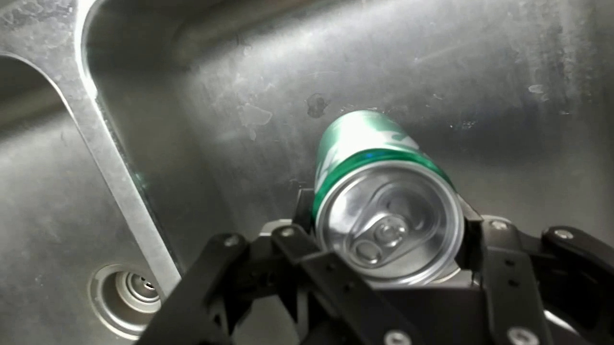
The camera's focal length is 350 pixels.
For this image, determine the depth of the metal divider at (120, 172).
around 246 millimetres

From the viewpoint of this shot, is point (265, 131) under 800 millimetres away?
yes

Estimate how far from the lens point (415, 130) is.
around 328 millimetres

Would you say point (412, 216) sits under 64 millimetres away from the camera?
no

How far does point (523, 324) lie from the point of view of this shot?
around 73 millimetres

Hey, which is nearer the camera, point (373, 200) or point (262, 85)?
point (373, 200)

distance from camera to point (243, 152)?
around 361 millimetres

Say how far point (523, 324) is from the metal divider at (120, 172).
around 249 millimetres

